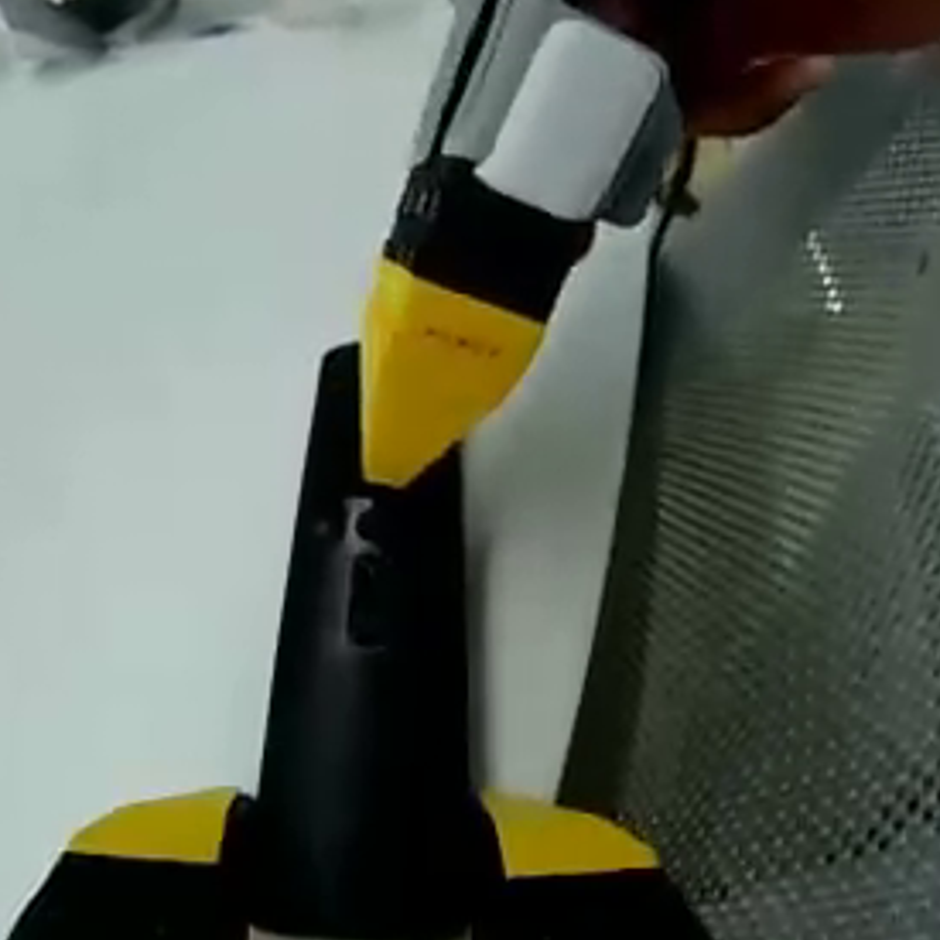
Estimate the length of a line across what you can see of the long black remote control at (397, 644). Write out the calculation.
Actual size ≈ 3.7 cm
Edges: (278, 644), (466, 644)
Size in the image = 466 - 278 = 188 px
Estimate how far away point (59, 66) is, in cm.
50.6
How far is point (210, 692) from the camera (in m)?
0.142
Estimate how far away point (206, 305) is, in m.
0.242
